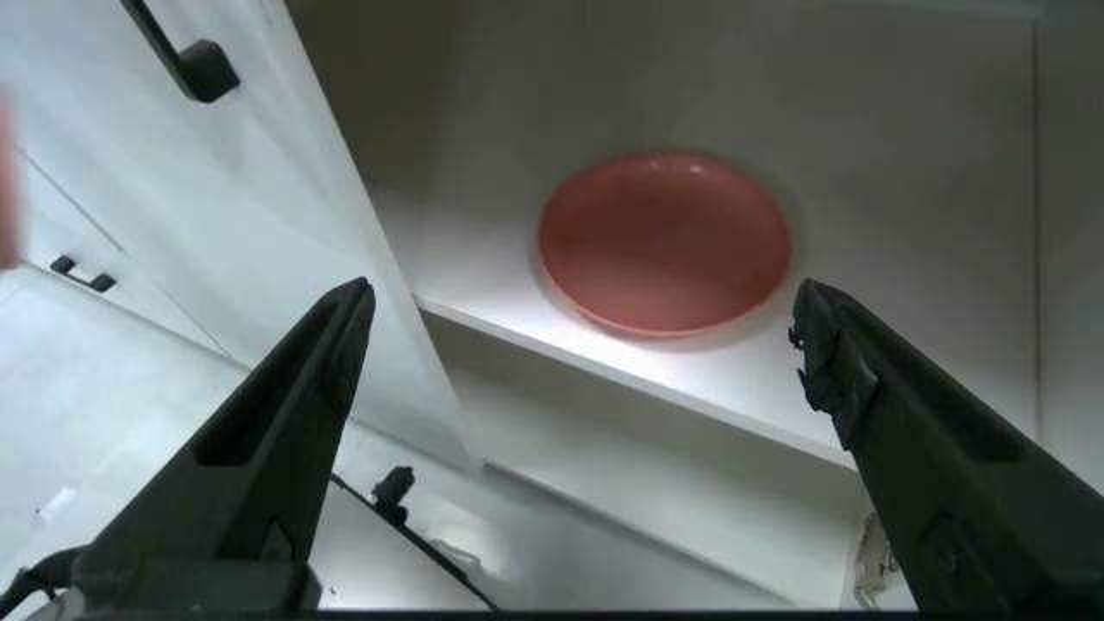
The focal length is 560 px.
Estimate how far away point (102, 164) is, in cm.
34.8
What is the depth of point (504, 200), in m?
0.424
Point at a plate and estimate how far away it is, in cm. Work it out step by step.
Pixel: (664, 242)
Edges: (539, 244), (790, 244)
Size in pixels = 790 - 539 = 251 px
Real size ≈ 16.2 cm
Distance from the camera = focal length × real size / size in pixels = 560 × 16.2 / 251 = 36.1 cm
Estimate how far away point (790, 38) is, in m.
0.520
